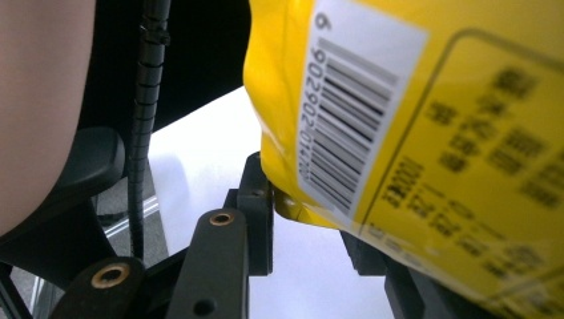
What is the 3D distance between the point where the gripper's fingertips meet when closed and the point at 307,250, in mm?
123

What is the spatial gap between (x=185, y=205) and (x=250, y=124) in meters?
0.115

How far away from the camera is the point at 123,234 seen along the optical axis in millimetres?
1089

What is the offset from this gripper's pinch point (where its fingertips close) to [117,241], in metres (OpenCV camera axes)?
(-0.622, 0.301, 0.964)

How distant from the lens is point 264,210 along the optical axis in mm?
86

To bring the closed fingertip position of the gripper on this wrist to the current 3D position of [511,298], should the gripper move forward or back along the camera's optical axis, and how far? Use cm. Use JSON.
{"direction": "back", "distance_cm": 6.4}

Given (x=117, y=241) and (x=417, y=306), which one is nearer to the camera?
(x=417, y=306)

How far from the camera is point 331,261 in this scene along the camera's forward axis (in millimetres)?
208

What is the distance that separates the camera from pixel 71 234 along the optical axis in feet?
0.915

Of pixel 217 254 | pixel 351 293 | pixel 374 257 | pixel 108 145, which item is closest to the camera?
pixel 217 254

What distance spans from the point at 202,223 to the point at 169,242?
207mm

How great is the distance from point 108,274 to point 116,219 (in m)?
1.249

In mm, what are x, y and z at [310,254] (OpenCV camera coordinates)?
(22, 71, 215)

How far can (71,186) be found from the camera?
0.227 m

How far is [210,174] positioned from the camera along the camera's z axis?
0.297m

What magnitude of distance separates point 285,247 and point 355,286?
0.059 m

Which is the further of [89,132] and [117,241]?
[117,241]

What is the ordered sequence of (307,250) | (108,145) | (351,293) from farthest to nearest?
(108,145) > (307,250) > (351,293)

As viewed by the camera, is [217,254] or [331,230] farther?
[331,230]

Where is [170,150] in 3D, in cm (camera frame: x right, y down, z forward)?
(-13.1, -1.0, 34.1)

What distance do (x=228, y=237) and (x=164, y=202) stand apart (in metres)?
0.245

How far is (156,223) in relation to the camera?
1.106m

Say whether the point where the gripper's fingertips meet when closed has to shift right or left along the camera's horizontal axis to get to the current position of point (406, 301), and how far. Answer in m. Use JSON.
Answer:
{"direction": "right", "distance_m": 0.023}

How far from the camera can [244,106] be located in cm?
35.7

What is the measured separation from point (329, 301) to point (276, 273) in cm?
4.3

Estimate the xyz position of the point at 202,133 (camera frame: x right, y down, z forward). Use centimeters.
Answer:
(-9.4, -3.1, 34.6)

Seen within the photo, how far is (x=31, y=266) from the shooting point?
0.908ft
